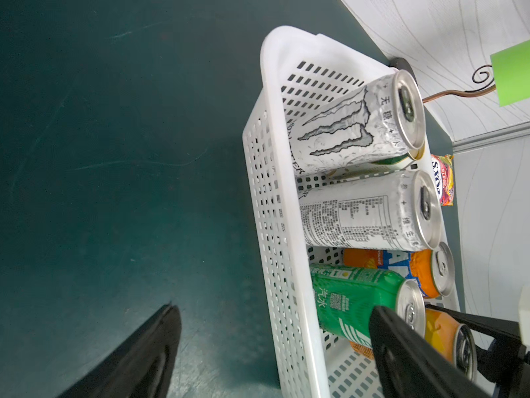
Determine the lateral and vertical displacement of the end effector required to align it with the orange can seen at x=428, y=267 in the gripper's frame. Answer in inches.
6 right, 3 down
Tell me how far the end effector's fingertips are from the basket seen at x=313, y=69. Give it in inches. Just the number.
7
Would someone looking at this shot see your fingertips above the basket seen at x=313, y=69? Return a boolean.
False
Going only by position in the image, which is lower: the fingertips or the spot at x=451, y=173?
The fingertips
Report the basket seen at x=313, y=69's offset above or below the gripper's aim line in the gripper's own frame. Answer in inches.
4 up
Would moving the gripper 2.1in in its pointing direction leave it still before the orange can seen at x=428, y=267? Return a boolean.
True
